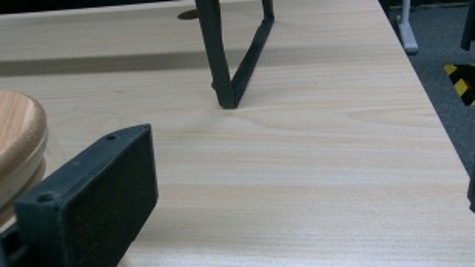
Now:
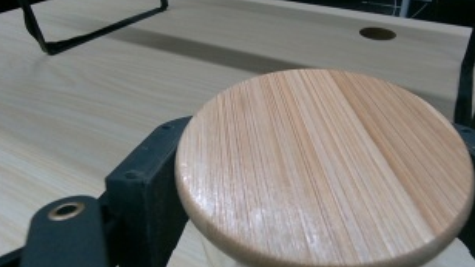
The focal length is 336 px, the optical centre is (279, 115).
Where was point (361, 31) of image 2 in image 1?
[180, 15]
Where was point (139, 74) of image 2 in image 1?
out of view
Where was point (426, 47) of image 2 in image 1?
[237, 14]
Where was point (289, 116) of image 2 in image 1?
out of view
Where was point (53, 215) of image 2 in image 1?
on the gripper
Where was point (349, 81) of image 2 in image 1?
moved
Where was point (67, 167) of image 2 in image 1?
out of view
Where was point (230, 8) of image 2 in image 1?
[47, 24]
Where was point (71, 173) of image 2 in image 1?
out of view
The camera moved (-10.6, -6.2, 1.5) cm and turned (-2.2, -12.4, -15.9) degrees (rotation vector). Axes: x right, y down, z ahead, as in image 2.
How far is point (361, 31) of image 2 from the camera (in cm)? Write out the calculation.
Same point in image 1: (180, 15)
Lens distortion: small
Without the rotation = (180, 15) rotated by (2.2, 12.4, 15.9) degrees = (286, -9)
Disparity in x = 286 - 361 = -75 px
Pixels from centre = 286 - 279 = 7 px
Depth = (focal length · move right - pixels from centre · move ahead) / disparity = (336 · (-10.6) - 7 · 1.5) / (-75) = (-3561.6 - 10.5) / (-75) = -3572.1 / (-75) = 47.6 cm
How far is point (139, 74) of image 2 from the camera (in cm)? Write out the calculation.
Same point in image 1: out of view, so can't triangulate
Depth by eye ≈ 35.8 cm
